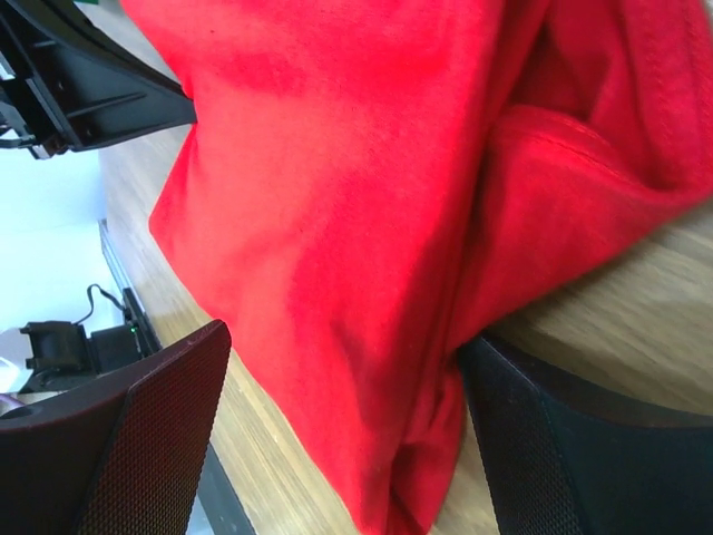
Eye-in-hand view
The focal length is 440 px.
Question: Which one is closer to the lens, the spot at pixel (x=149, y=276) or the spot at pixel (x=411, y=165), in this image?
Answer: The spot at pixel (x=411, y=165), it seems.

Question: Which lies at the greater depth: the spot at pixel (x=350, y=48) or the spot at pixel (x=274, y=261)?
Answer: I'd go with the spot at pixel (x=274, y=261).

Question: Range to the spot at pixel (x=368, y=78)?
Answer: Its depth is about 4.9 inches.

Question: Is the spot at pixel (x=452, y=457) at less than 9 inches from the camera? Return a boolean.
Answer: True

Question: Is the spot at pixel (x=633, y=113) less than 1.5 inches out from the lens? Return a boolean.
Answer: False

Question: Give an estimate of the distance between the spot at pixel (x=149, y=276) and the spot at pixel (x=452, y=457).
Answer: Straight line: 19.2 inches.

